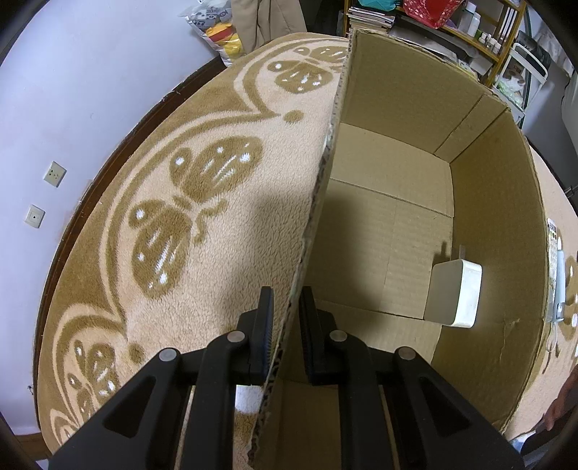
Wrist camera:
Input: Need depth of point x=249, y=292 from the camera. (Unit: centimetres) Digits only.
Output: 17.6
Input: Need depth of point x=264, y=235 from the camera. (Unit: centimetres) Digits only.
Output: 19.0
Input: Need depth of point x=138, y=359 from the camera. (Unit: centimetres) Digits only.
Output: 16.3
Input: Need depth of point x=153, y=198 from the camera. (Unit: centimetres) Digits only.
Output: 21.8
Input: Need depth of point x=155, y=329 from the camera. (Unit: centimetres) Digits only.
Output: 17.1
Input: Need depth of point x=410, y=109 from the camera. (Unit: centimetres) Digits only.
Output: 14.6
